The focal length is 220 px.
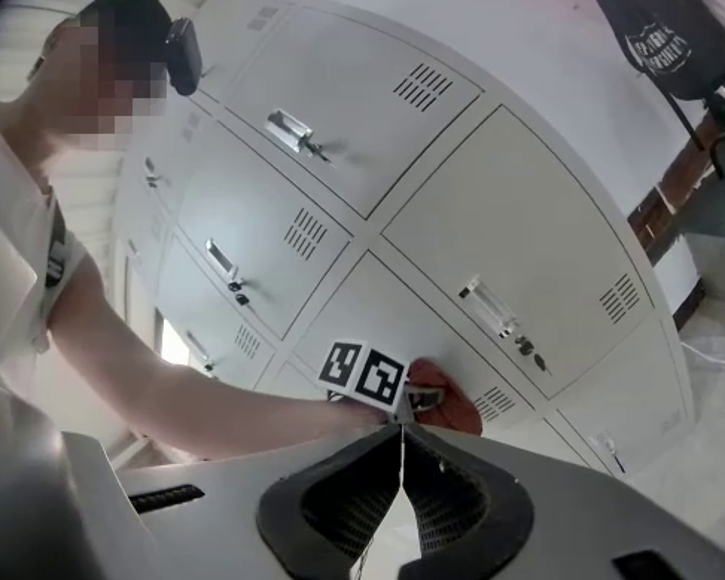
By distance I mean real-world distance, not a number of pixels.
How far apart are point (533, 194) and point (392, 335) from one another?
0.310m

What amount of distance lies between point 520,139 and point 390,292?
11.89 inches

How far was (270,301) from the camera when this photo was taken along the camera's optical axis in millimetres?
456

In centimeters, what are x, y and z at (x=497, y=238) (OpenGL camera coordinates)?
(18.9, 7.8, -28.6)

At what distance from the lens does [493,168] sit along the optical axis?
27.0 cm

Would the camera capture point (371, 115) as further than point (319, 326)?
No

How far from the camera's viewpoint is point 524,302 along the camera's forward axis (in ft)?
0.935

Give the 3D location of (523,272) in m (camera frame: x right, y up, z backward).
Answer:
(0.230, 0.031, -0.279)

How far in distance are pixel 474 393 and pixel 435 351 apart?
10.8 centimetres

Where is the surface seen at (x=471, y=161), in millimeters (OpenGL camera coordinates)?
(146, 187, -279)

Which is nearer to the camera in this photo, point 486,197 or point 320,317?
point 486,197

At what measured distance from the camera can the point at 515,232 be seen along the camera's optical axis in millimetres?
275

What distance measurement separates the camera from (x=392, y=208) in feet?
1.094

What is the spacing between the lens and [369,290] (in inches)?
14.68

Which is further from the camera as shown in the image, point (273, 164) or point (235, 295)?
point (235, 295)

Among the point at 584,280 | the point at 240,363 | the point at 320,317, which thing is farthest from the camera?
the point at 240,363

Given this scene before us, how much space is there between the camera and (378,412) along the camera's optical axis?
0.812ft

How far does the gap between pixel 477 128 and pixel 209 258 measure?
0.593 meters

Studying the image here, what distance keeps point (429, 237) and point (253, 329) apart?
423 millimetres

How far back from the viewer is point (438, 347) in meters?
0.350

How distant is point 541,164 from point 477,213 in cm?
12.0

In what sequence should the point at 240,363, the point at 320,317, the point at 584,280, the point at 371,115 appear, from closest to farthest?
1. the point at 584,280
2. the point at 371,115
3. the point at 320,317
4. the point at 240,363

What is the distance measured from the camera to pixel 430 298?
1.111 feet
